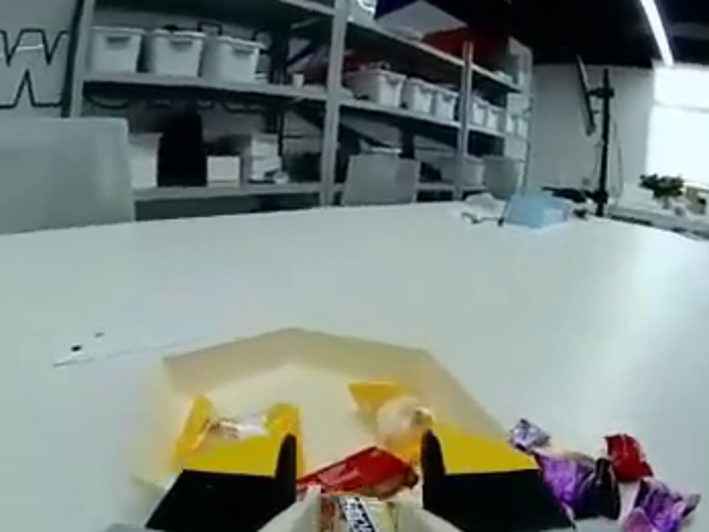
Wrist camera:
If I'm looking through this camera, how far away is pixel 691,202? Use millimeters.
Looks like 2585 mm.
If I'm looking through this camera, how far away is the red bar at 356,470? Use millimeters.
Looks like 195 mm.
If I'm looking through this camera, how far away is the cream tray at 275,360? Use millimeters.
Looks like 314 mm.
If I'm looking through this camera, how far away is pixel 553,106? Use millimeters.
Looks like 4751 mm.
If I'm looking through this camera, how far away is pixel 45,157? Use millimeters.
Looks like 771 mm.
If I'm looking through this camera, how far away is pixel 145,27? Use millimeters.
Looks like 1982 mm.
